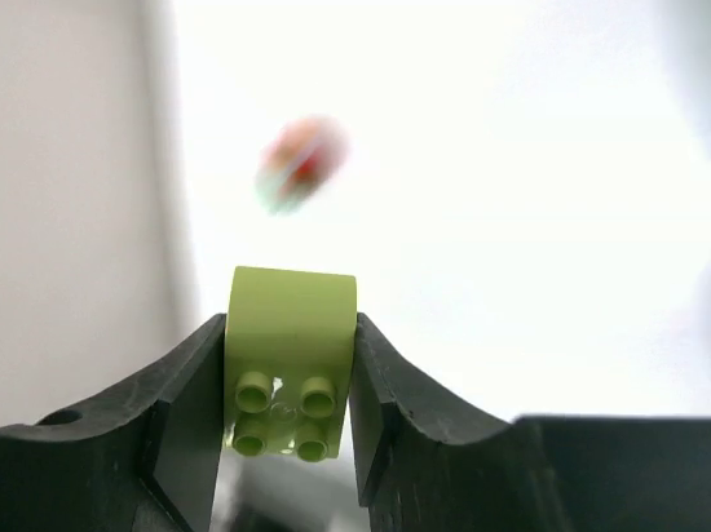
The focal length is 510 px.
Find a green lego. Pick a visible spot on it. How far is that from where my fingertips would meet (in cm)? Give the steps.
Where the fingertips would meet: pixel (288, 325), depth ≈ 14.9 cm
Green lego: pixel (292, 320), depth ≈ 12.2 cm
Ahead = object depth - fingertip depth = 12.2 - 14.9 = -2.7 cm
Right of the fingertips ≈ 0.2 cm
Down from the fingertips ≈ -0.4 cm
Straight-line distance = sqrt(ahead^2 + right^2 + down^2) = sqrt((-2.7)^2 + 0.2^2 + (-0.4)^2) = 2.7 cm
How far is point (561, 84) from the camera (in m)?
0.281
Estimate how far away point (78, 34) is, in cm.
79.5
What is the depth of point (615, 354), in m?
0.269
